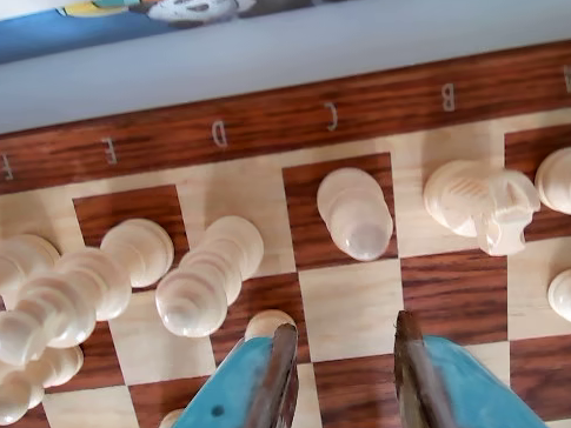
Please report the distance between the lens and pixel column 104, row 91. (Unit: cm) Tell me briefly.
Roughly 19.9 centimeters.
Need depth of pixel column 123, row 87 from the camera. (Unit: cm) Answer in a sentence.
Pixel column 123, row 87 sits about 19.8 centimeters away.
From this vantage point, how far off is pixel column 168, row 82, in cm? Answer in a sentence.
The depth is 19.7 centimeters.
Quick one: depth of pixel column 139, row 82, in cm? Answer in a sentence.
I'd say 19.8 centimeters.
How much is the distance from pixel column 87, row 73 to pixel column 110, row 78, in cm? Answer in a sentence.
It comes to 0.6 centimeters.
